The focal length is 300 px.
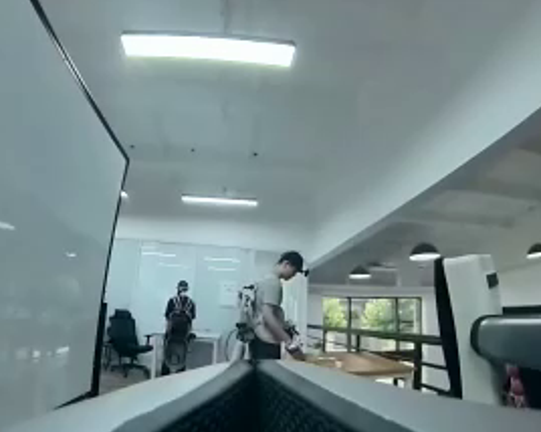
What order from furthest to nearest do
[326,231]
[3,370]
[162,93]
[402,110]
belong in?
1. [326,231]
2. [162,93]
3. [402,110]
4. [3,370]

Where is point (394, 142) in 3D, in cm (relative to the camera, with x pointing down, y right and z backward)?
(-74.9, 126.9, -297.5)

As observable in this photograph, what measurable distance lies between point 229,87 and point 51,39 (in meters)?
2.959

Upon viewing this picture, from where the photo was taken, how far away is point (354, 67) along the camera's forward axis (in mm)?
2941

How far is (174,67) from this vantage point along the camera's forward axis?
2.976 meters

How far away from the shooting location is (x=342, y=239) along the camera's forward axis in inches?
166.90

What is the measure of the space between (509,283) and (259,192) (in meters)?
5.408

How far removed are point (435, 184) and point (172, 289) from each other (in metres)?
4.374

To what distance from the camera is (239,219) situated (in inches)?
223.39

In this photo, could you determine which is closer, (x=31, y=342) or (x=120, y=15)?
(x=31, y=342)

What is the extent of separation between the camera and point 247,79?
3.172 m

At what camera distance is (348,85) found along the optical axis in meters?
3.217

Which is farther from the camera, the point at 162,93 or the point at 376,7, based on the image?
the point at 162,93

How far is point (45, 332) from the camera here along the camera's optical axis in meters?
0.621

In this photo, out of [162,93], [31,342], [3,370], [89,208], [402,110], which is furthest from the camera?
[162,93]

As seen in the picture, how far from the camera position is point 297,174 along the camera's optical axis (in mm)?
5365

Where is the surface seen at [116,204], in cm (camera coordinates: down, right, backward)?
(-4.3, -57.6, -105.3)

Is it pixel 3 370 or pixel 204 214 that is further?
pixel 204 214

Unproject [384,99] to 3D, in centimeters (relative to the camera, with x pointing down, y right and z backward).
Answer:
(-129.5, 128.5, -321.5)

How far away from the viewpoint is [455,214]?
5.045 meters

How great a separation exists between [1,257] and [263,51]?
1866 millimetres

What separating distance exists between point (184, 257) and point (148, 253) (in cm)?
66.5

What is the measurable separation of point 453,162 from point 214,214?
4.316 metres
